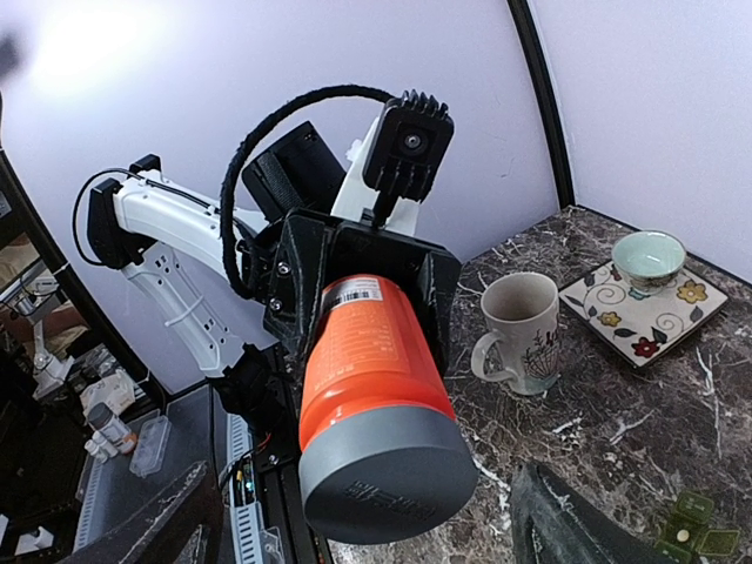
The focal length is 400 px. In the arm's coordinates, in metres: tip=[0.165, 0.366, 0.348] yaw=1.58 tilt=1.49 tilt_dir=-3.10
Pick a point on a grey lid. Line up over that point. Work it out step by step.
Grey lid: pixel (390, 470)
Going straight down, the gripper lands at: (368, 489)
Error right in the image ≈ 0.007 m
Error up in the image ≈ 0.004 m
Image right, in the arm's axes = (cos(yaw), sin(yaw)) = (cos(1.58), sin(1.58)) = (-0.009, 1.000)
Image up, in the arm's axes = (-sin(yaw), cos(yaw)) = (-1.000, -0.009)
Move = error right × image right + error up × image up = 0.007 × (-0.009, 1.000) + 0.004 × (-1.000, -0.009) = (-0.004, 0.007) m
New position = tip + move = (0.165, 0.366) + (-0.004, 0.007) = (0.161, 0.373) m
Distance to move = √((-0.004)² + 0.007²) = 0.008 m
Already lined up (within 0.02 m)? 0.008 < 0.02, so yes
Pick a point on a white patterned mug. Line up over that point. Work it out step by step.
White patterned mug: pixel (521, 302)
Going straight down, the gripper lands at: (368, 489)
Error right in the image ≈ 0.119 m
Error up in the image ≈ 0.342 m
Image right, in the arm's axes = (cos(yaw), sin(yaw)) = (cos(1.58), sin(1.58)) = (-0.009, 1.000)
Image up, in the arm's axes = (-sin(yaw), cos(yaw)) = (-1.000, -0.009)
Move = error right × image right + error up × image up = 0.119 × (-0.009, 1.000) + 0.342 × (-1.000, -0.009) = (-0.343, 0.116) m
New position = tip + move = (0.165, 0.366) + (-0.343, 0.116) = (-0.178, 0.482) m
Distance to move = √((-0.343)² + 0.116²) = 0.362 m
Already lined up (within 0.02 m)? 0.362 ≥ 0.02, so no
